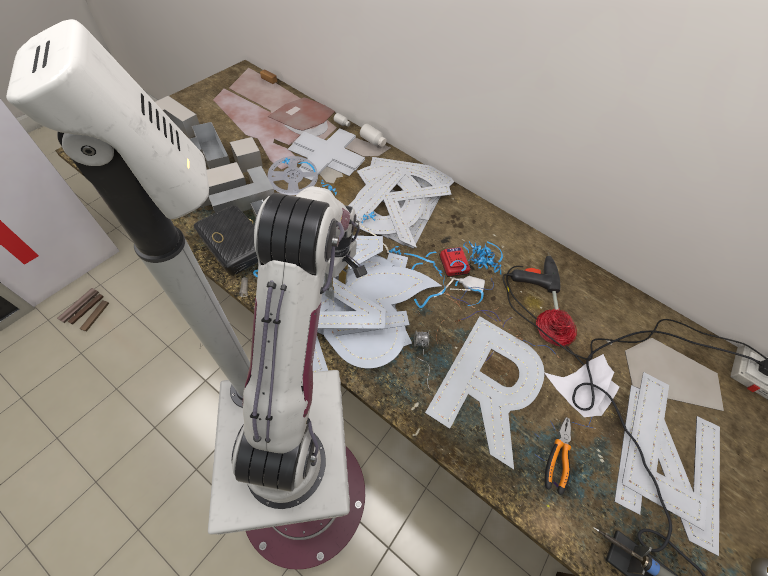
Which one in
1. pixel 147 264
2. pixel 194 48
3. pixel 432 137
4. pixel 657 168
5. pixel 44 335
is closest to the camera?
pixel 147 264

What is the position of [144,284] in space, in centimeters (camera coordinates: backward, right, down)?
(-200.2, -123.0, -1.8)

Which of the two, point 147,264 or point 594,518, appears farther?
point 594,518

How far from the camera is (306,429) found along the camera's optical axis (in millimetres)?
683

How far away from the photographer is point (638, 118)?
3.253ft

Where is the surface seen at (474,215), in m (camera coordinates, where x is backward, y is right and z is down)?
(-1.416, 0.329, -0.263)

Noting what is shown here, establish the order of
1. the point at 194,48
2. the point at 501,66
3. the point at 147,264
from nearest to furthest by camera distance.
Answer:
the point at 147,264 → the point at 501,66 → the point at 194,48

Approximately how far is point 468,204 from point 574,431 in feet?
2.704

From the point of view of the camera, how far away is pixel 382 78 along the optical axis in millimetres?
1393

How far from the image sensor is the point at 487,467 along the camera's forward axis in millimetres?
968

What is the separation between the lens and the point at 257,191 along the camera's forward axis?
4.234 feet

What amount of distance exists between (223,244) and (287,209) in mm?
751

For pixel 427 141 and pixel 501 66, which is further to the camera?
pixel 427 141

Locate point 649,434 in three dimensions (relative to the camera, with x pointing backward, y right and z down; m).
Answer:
(-1.046, 0.713, 0.393)

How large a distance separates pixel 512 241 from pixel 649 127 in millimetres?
503

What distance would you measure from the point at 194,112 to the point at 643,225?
1665 millimetres

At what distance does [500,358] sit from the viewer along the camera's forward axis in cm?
112.7

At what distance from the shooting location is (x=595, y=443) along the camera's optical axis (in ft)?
3.366

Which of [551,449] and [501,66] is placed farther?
[501,66]

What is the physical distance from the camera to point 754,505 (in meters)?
0.984

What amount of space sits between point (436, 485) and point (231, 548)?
827 millimetres

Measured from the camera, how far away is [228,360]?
0.690 m

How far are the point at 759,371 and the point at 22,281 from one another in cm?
281.5
